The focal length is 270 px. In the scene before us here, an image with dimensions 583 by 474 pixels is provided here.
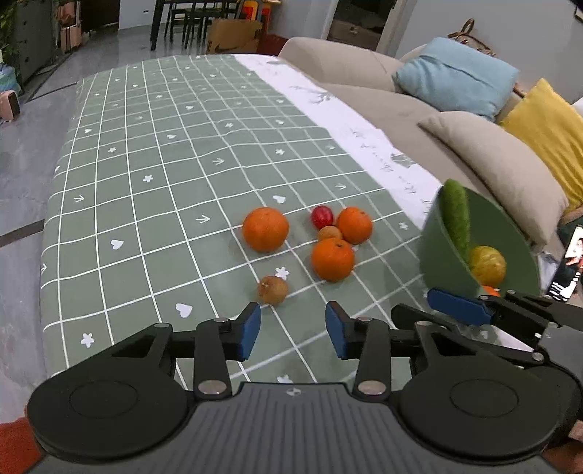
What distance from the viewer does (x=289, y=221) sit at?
0.314 meters

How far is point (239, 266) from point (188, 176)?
0.151m

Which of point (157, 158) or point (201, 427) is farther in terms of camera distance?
point (157, 158)

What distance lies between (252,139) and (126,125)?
23.0cm

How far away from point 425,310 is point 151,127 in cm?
48.6

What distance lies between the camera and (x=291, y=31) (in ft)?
6.515

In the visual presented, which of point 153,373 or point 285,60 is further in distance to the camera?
point 285,60

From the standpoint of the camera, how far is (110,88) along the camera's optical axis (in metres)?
0.460

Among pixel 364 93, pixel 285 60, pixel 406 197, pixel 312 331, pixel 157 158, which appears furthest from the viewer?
pixel 285 60

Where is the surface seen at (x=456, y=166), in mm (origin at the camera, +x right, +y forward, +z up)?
(383, 540, 180)

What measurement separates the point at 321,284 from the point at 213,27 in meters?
2.578

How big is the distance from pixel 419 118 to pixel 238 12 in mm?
2494

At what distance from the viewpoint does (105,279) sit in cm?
21.6

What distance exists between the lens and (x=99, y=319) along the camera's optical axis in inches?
7.53

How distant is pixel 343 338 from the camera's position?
0.104 meters

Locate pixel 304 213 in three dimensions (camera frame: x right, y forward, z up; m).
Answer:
(0.013, 0.328, 0.036)

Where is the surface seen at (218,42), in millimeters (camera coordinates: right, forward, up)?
(-652, 1842, 1758)

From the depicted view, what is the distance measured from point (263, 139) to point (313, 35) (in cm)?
230.4

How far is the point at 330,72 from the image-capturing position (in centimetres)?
76.1

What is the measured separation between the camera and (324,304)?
0.258m

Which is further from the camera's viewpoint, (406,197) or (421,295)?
(406,197)

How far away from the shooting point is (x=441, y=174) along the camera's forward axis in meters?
0.499

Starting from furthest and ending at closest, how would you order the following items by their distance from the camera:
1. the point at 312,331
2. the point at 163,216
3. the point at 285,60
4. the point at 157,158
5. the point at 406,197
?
the point at 285,60
the point at 406,197
the point at 157,158
the point at 163,216
the point at 312,331
